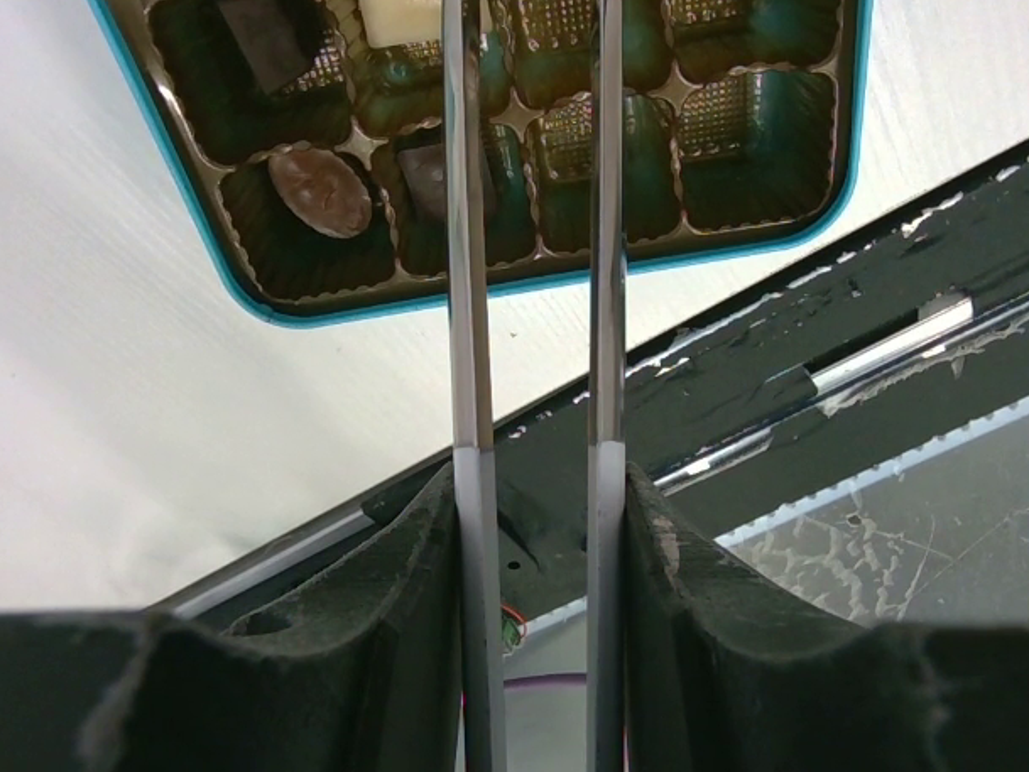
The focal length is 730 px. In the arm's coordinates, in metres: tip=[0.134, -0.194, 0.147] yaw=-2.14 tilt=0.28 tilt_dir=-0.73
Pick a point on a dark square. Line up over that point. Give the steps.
Dark square: pixel (264, 34)
Going straight down, the gripper lands at: (531, 286)
Error right in the image ≈ -0.071 m
Error up in the image ≈ 0.066 m
Image right, in the arm's axes = (cos(yaw), sin(yaw)) = (cos(-2.14), sin(-2.14)) = (-0.539, -0.842)
Image up, in the arm's axes = (-sin(yaw), cos(yaw)) = (0.842, -0.539)
Move = error right × image right + error up × image up = -0.071 × (-0.539, -0.842) + 0.066 × (0.842, -0.539) = (0.094, 0.024) m
Goal = tip + move = (0.134, -0.194) + (0.094, 0.024) = (0.228, -0.170) m
Distance to move = √(0.094² + 0.024²) = 0.097 m
Lined up to begin with (within 0.02 m)? 0.097 ≥ 0.02, so no
